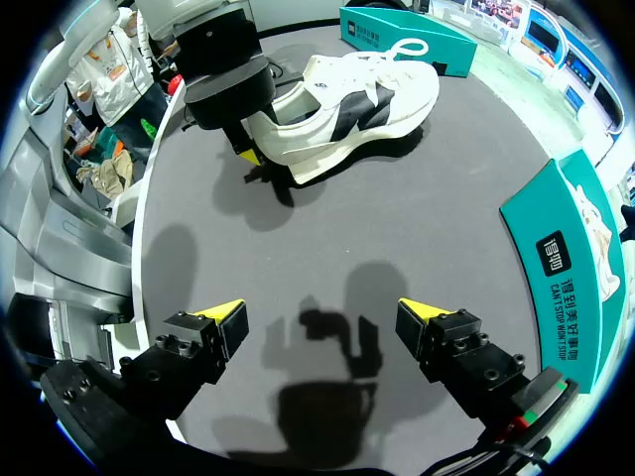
### Can you tell how far the surface at 310,162 is from the camera in inches?
Approximately 10.2 inches.

### How much distance separates the camera from the shoe at 358,98 in inches?
Approximately 8.6 inches.

### Give me the range from the camera to the surface at 273,232. (in inches)
Approximately 10.6 inches.

